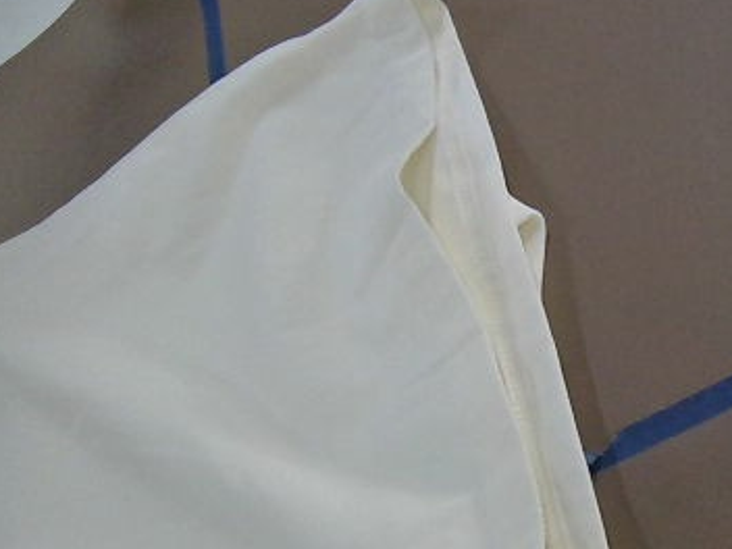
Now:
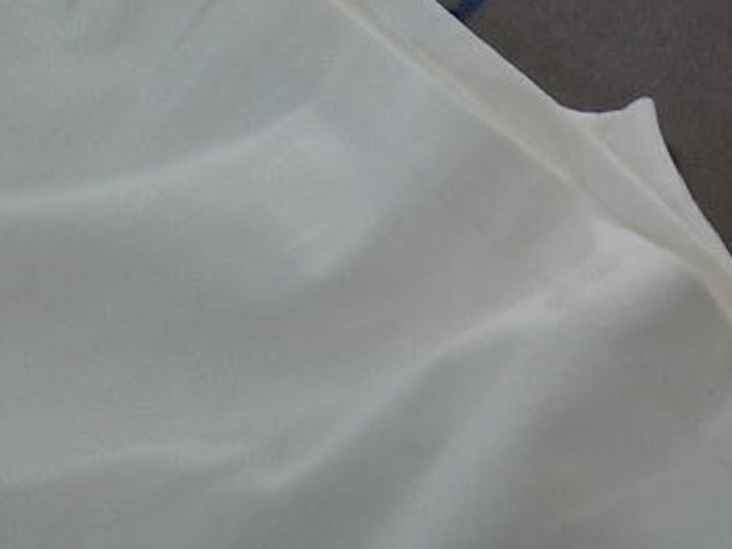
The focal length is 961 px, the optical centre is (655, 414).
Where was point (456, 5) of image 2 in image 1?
[596, 457]
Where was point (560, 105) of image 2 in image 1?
out of view
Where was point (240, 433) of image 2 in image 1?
out of view
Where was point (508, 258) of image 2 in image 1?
out of view
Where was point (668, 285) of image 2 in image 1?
out of view
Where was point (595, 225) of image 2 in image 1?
out of view
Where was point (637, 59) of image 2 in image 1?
out of view
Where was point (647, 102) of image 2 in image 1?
out of view
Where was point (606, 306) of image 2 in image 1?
out of view
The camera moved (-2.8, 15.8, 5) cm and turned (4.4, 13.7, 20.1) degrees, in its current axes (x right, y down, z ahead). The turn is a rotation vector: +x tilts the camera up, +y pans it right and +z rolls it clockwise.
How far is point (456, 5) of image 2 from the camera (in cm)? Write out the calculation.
Match in image 1: (596, 457)
Lens distortion: small
Corrected for the turn = (596, 457) rotated by (-4.4, -13.7, -20.1) degrees = (394, 594)
Disparity in y = 594 − 5 = 589 px
Pixels from centre = 594 − 414 = 180 px
Depth = (focal length × move down − pixels from centre × move ahead) / disparity = (961 × 15.8 − 180 × 5) / 589 = (15183.8 − 900) / 589 = 14283.8 / 589 = 24.3 cm
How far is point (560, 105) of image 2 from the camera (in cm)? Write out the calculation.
Match in image 1: out of view, so can't triangulate
Depth ≈ 22.3 cm
